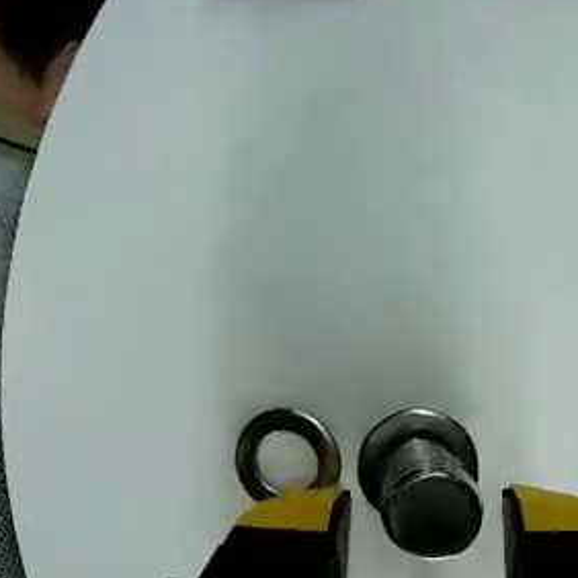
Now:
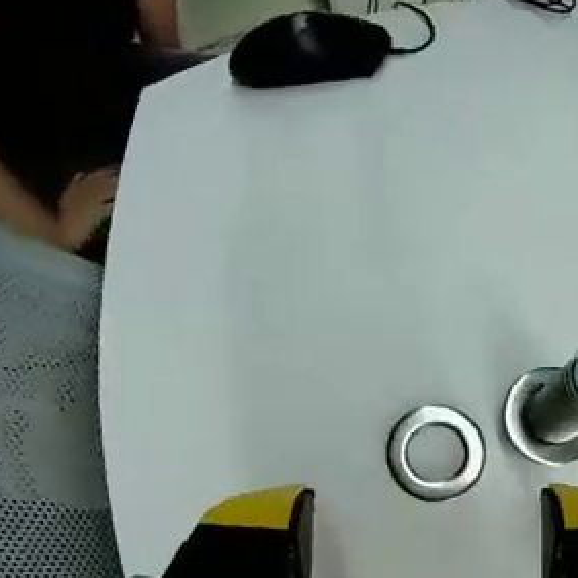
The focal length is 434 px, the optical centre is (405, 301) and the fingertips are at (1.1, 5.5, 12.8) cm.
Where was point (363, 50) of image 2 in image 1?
out of view
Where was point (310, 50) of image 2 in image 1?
out of view
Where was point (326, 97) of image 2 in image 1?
[305, 5]
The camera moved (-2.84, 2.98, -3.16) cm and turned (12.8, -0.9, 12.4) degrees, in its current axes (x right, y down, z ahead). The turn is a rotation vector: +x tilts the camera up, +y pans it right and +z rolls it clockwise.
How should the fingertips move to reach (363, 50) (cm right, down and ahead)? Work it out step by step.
Same point in image 1: out of view, so can't triangulate
Depth: about 24.5 cm
Right of the camera: about -2.7 cm
Down from the camera: about -16.2 cm
Offset = (right, down, depth) - fingertips = (-2.7, -16.2, 24.5) - (1.1, 5.5, 12.8) = (-3.8, -21.7, 11.7) cm
Between the fingers? no
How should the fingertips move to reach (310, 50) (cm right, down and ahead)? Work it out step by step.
Same point in image 1: out of view, so can't triangulate
Depth: about 23.9 cm
Right of the camera: about -6.1 cm
Down from the camera: about -16.1 cm
Offset = (right, down, depth) - fingertips = (-6.1, -16.1, 23.9) - (1.1, 5.5, 12.8) = (-7.2, -21.6, 11.1) cm
Between the fingers? no
